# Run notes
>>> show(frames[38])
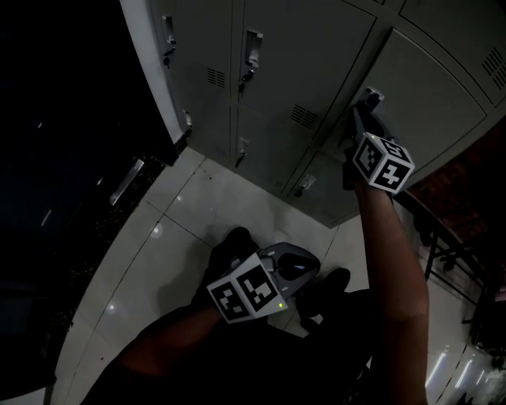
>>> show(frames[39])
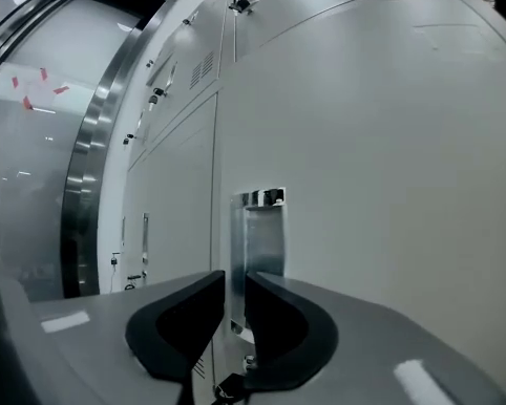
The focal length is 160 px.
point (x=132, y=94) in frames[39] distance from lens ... 52 cm
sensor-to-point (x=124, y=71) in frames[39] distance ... 48 cm
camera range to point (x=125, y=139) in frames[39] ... 50 cm
